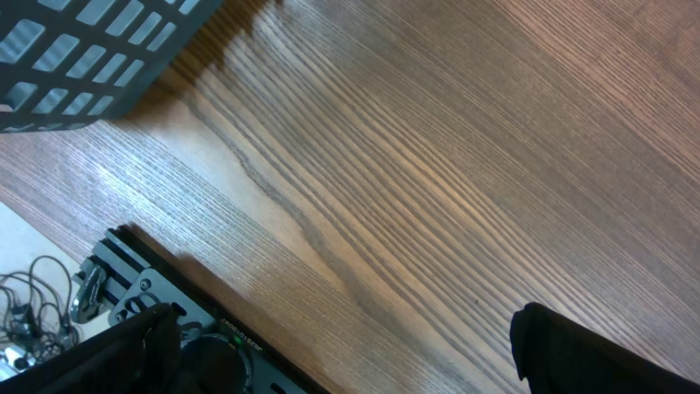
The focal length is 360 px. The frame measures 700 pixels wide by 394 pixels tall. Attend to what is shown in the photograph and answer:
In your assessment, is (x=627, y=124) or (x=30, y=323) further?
(x=30, y=323)

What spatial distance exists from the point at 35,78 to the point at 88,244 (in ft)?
0.637

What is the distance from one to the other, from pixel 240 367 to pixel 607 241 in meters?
0.327

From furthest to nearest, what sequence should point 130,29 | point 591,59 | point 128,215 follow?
1. point 128,215
2. point 591,59
3. point 130,29

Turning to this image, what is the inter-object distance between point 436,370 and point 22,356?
1.304 feet

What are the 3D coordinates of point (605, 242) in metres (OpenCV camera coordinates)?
(0.222, 0.039, 0.307)

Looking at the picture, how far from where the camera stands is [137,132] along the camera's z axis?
1.049 ft

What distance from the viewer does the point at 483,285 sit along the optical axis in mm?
316

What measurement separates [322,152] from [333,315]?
149 millimetres

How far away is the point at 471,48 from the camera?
29.9 centimetres

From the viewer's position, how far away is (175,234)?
1.074 ft

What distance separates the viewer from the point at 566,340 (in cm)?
7.7

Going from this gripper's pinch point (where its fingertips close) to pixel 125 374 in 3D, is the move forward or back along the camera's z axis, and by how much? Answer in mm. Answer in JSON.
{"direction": "back", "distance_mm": 20}

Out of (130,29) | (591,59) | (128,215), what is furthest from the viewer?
(128,215)

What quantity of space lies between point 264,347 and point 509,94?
30.9 centimetres

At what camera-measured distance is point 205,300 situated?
332 mm

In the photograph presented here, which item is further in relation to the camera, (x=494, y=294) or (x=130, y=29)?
(x=494, y=294)

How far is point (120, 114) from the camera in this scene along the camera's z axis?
30.3cm

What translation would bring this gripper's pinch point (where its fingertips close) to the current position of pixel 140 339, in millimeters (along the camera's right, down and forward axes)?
(-47, -2, -16)

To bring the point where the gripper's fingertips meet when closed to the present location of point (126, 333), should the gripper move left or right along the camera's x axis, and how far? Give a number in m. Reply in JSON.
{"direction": "left", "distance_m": 0.047}

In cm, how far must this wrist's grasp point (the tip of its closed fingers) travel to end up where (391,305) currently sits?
23.9

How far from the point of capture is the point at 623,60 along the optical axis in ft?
0.965

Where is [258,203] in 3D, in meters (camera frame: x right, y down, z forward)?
(-0.083, 0.004, 0.320)

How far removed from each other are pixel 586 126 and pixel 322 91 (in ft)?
0.747

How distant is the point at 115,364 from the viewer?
7.2cm

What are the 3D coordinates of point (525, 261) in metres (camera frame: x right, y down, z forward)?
(0.154, 0.056, 0.312)

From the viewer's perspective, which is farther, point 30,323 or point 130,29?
point 30,323
